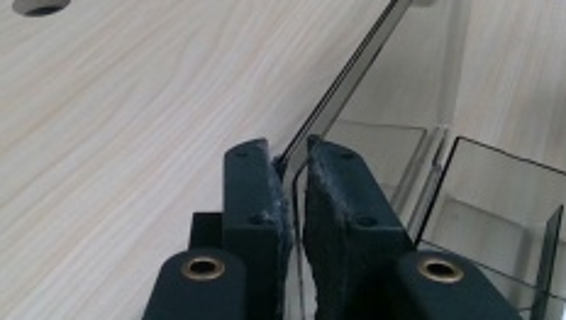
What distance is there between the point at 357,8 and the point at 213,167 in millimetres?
224

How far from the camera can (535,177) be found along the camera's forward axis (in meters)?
0.284

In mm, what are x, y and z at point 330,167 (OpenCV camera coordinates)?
(8, 1, 95)

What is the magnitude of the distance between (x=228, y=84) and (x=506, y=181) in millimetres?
193

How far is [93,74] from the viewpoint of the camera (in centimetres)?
37.8

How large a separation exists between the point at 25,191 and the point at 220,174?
4.51 inches

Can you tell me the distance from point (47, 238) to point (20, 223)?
0.065ft

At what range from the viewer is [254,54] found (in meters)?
0.408

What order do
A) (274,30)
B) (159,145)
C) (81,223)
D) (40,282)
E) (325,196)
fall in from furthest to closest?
(274,30) > (159,145) > (81,223) > (40,282) > (325,196)

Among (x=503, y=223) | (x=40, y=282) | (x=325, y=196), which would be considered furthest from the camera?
(x=503, y=223)

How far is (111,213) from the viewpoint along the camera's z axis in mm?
292

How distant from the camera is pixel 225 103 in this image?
0.364 metres

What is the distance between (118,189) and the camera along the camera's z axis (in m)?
0.304

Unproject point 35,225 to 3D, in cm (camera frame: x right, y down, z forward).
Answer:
(-13.7, 3.6, 28.2)

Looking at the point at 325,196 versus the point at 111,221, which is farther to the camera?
the point at 111,221

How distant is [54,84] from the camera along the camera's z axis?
0.367m

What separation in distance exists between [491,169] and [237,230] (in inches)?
9.61

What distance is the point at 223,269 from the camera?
0.232 feet

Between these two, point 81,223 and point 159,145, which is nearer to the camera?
point 81,223

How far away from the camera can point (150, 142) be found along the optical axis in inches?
13.09

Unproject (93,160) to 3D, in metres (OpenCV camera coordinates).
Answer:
(-0.117, 0.000, 0.319)

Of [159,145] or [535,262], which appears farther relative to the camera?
[159,145]

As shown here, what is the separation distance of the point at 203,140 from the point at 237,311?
280mm
